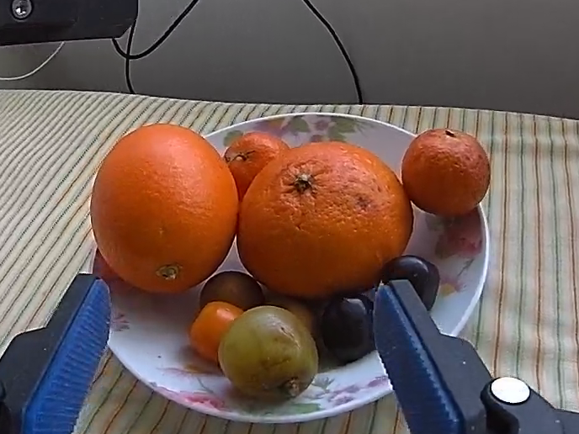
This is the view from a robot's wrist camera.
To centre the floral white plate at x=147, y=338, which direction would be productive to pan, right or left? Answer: left
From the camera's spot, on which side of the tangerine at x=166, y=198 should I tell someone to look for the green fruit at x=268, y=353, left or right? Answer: right
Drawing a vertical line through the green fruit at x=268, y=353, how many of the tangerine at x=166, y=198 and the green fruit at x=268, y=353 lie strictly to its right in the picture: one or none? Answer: none
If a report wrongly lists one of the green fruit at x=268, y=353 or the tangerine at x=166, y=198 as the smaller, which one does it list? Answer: the tangerine
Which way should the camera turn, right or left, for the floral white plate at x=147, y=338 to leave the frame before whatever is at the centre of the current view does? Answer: right
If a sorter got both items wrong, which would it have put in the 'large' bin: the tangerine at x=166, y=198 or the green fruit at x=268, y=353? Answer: the green fruit
